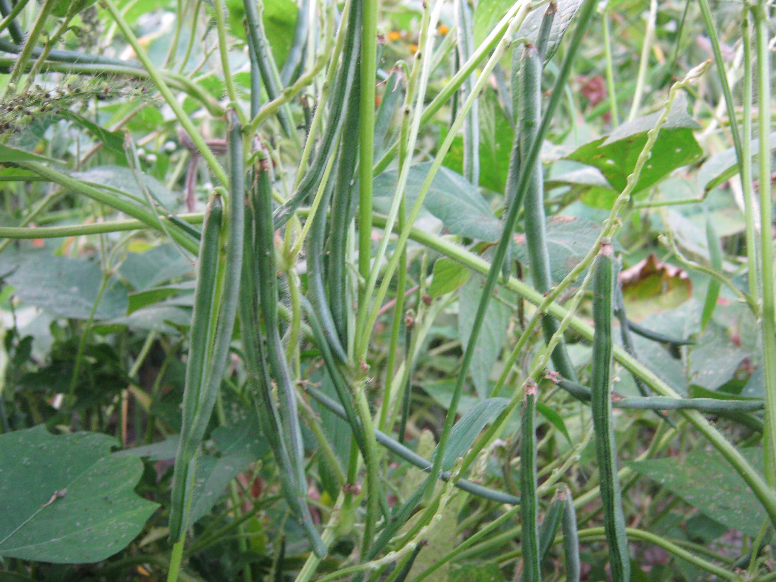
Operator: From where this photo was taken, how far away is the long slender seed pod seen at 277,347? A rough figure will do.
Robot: 18 cm
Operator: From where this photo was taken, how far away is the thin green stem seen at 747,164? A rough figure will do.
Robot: 23 cm
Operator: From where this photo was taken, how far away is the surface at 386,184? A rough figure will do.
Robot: 23 cm
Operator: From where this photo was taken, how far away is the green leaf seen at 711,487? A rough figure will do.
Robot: 25 cm
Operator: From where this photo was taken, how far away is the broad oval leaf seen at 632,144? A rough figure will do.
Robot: 26 cm
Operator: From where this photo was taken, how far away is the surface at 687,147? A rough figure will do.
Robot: 26 cm
